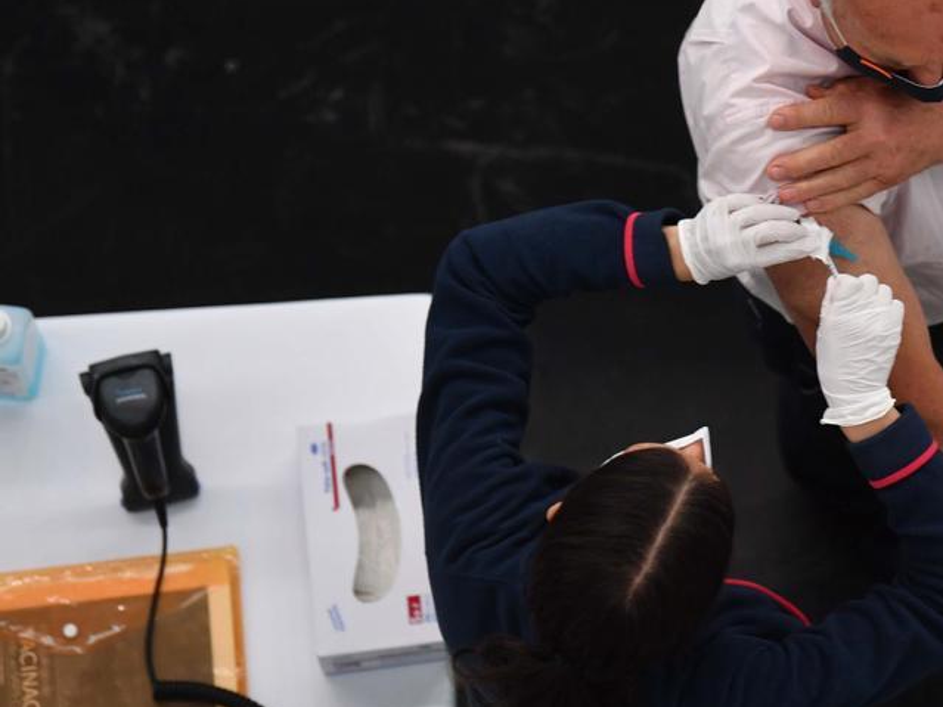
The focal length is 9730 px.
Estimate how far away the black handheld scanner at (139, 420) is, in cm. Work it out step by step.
Edge pixels: (121, 355), (155, 509)
Real span ≈ 15.6 cm
Span in pixels = sqrt((155 - 121)^2 + (509 - 355)^2) = 158 px
Distance = focal length * real span / span in pixels = 9730 * 15.6 / 158 = 960.7 cm
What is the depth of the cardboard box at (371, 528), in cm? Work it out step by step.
Edge pixels: (350, 422), (380, 667)
Real span ≈ 24.5 cm
Span in pixels = sqrt((380 - 350)^2 + (667 - 422)^2) = 247 px
Distance = focal length * real span / span in pixels = 9730 * 24.5 / 247 = 965.1 cm
